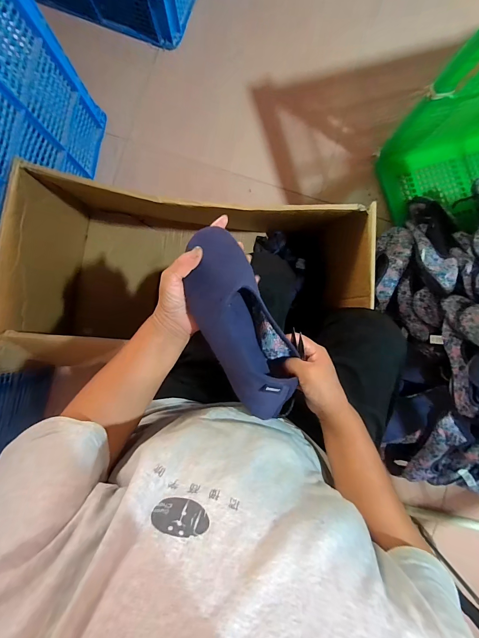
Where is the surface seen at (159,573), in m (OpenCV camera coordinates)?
(-0.051, 0.161, 0.196)

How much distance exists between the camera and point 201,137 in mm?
993

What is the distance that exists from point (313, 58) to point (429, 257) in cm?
76.1

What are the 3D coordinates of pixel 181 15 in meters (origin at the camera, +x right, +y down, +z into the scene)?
(-0.172, -0.910, 0.927)

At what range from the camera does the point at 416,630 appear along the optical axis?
0.227 meters

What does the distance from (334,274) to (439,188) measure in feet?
1.721

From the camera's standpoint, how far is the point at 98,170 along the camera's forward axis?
2.998 ft

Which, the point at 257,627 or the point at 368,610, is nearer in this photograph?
the point at 257,627

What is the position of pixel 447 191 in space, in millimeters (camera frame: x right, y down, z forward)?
(643, -395, 959)

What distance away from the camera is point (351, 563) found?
26.2 centimetres

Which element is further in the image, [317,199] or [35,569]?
[317,199]

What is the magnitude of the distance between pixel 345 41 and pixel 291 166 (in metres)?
0.472

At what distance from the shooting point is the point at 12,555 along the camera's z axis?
19.1 cm

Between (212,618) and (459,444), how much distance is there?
2.528ft

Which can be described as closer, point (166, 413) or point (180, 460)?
point (180, 460)

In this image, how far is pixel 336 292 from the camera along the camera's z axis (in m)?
0.750

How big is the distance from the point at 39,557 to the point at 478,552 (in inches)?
71.13

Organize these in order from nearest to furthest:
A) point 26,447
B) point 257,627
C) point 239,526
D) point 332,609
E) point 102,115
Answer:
point 257,627 < point 332,609 < point 239,526 < point 26,447 < point 102,115

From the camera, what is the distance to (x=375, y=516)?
370 millimetres

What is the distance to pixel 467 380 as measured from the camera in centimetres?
69.4

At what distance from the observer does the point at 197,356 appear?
20.36 inches

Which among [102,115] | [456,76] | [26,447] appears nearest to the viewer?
[26,447]

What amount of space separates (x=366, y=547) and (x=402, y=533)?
3.86 inches
